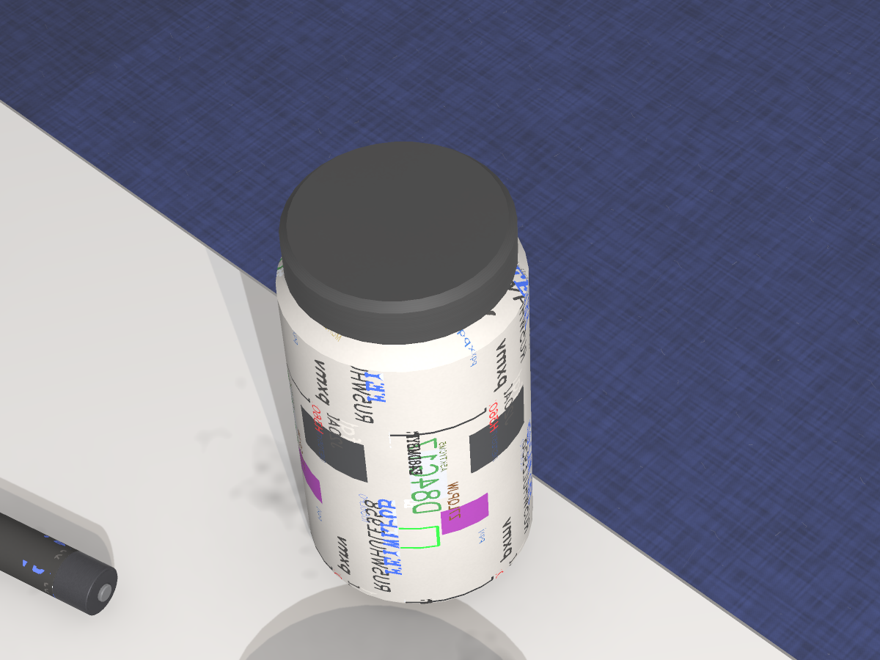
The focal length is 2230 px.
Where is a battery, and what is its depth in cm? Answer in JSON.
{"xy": [55, 567], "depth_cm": 60.5}
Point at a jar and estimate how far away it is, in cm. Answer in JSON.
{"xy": [409, 369], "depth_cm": 52.9}
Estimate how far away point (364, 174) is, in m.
0.545
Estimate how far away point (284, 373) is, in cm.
66.5
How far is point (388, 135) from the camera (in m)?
2.004
